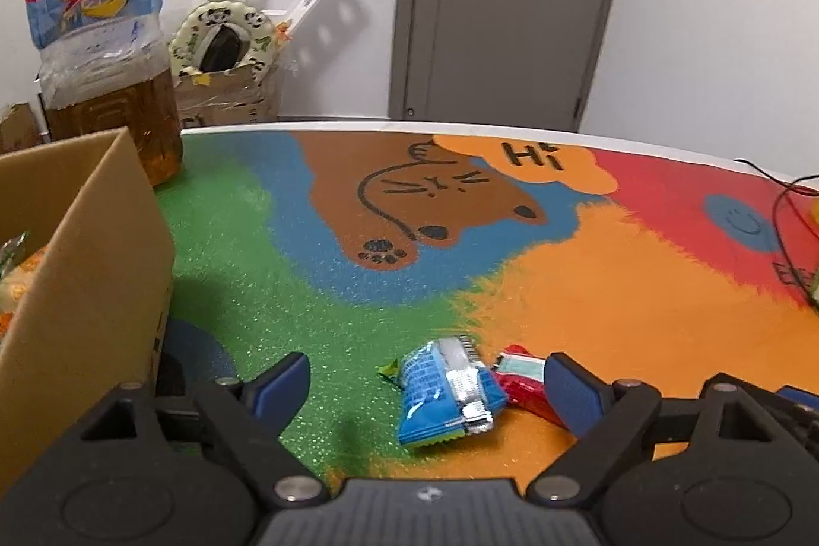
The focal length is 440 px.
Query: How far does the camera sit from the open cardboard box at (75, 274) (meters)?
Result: 0.109 meters.
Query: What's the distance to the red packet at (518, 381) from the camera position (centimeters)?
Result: 18.8 centimeters.
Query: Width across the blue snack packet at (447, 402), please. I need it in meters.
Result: 0.039 meters.
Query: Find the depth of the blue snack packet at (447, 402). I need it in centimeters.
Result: 16.4 centimeters.
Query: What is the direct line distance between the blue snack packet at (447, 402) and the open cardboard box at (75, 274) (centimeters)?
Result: 14.2 centimeters.
